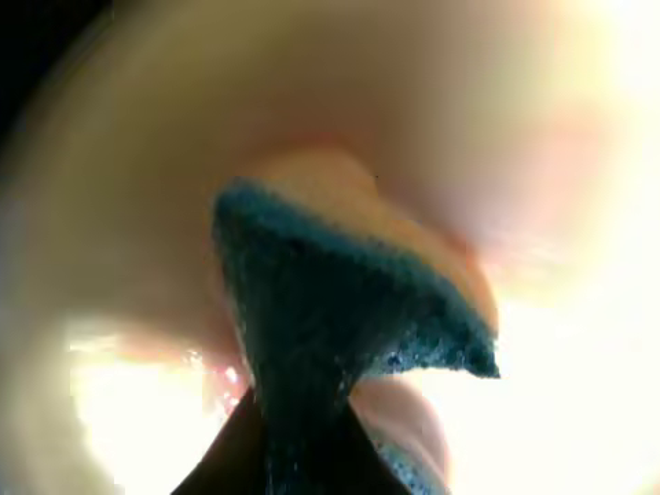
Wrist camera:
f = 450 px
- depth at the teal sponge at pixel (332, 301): 3.1 inches.
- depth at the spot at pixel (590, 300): 4.3 inches.
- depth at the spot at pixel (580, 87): 3.6 inches.
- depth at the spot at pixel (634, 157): 3.8 inches.
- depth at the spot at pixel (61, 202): 3.4 inches.
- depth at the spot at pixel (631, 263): 4.2 inches.
